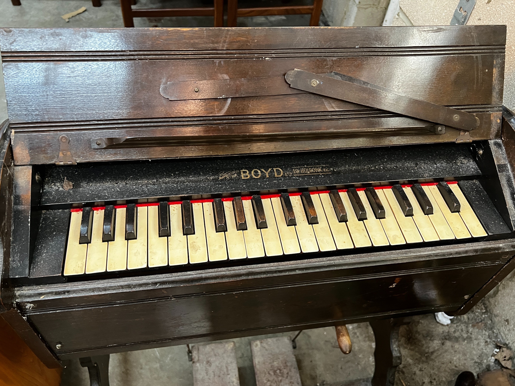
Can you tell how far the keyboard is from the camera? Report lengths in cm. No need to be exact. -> Approximately 71 centimeters
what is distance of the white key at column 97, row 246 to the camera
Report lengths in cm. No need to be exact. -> Approximately 67 centimeters
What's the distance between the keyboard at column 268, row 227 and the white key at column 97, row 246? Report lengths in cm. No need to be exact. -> Approximately 21 centimeters
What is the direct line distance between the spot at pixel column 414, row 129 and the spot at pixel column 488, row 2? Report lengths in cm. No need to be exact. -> Approximately 35 centimeters
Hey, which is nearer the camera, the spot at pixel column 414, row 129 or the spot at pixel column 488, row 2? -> The spot at pixel column 414, row 129
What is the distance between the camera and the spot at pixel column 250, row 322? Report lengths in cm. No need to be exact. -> Approximately 78 centimeters
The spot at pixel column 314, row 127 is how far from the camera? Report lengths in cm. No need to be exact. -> Approximately 74 centimeters
